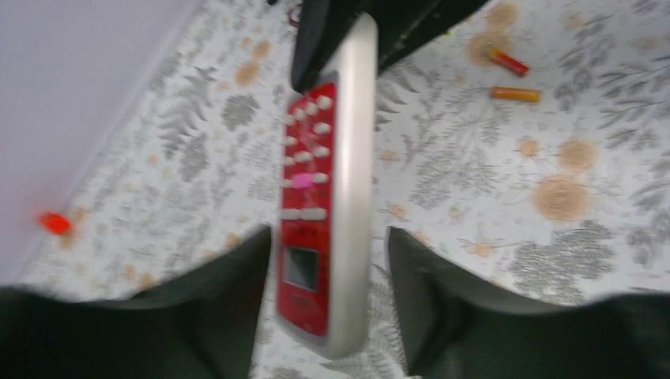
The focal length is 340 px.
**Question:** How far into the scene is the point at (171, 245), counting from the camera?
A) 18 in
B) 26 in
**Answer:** A

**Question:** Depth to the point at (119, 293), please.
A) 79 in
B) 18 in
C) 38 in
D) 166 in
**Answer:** B

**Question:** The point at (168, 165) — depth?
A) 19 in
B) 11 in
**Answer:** A

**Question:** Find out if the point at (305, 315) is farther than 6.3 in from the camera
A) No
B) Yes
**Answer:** A

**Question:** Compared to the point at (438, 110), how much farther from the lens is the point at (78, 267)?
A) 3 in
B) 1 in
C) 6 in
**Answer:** C

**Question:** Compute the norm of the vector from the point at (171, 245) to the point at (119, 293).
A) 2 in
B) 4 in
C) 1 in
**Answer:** B

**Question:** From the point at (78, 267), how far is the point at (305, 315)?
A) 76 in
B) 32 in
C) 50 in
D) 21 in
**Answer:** D

